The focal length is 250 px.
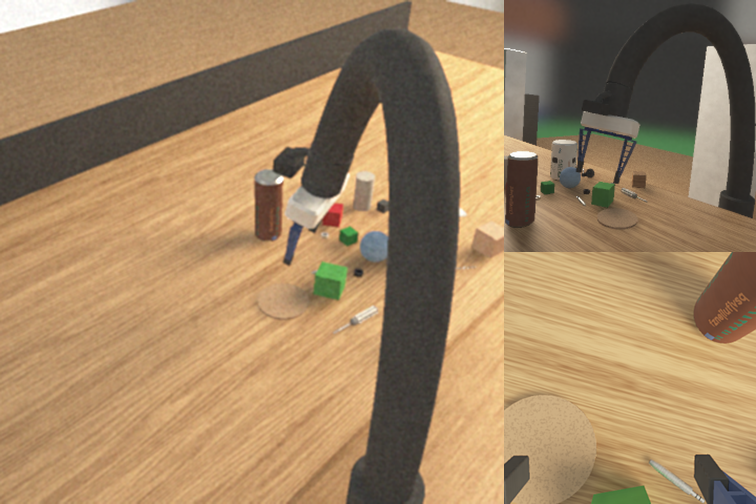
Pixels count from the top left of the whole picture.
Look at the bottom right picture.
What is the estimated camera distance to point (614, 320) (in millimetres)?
226

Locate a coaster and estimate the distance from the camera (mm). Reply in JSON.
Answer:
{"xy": [546, 445], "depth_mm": 204}

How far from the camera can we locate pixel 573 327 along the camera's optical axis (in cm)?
22.3

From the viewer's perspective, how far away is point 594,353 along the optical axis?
0.221 m

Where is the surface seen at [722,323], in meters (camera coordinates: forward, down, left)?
(0.188, -0.041, -0.069)

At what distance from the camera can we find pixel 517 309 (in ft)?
0.728

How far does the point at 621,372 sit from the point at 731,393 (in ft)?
0.322

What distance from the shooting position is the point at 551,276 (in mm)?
228

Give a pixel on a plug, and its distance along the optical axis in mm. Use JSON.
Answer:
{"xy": [674, 479], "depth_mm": 204}

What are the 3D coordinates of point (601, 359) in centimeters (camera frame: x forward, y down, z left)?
(22.0, -1.6, 2.5)

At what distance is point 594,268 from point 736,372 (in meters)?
0.159

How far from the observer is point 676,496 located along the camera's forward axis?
0.684 feet

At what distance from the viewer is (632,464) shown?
21.0cm

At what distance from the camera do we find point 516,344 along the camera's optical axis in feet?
0.715
